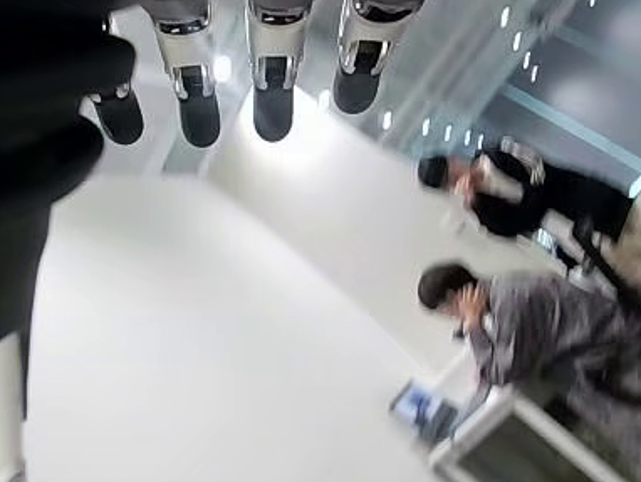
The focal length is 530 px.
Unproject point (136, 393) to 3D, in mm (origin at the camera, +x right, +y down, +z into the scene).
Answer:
(-542, 452, 1529)

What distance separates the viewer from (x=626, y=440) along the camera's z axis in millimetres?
1698

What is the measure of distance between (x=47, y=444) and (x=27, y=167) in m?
1.454

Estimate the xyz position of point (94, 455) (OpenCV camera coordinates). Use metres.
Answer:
(-0.568, 0.542, 1.300)

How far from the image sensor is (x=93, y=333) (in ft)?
5.285

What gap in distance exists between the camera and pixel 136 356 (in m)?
1.639

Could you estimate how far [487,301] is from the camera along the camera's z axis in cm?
195.0

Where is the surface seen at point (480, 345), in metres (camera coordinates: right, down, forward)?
(0.529, 0.351, 1.950)

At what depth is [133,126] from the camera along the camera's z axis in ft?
0.661

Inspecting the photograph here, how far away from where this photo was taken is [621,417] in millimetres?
1717

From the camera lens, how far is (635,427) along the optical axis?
5.558ft

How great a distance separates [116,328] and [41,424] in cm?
45.0

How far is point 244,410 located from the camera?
5.627 feet

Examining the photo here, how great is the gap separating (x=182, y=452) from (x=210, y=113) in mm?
1463

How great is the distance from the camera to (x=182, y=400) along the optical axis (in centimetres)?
160.3
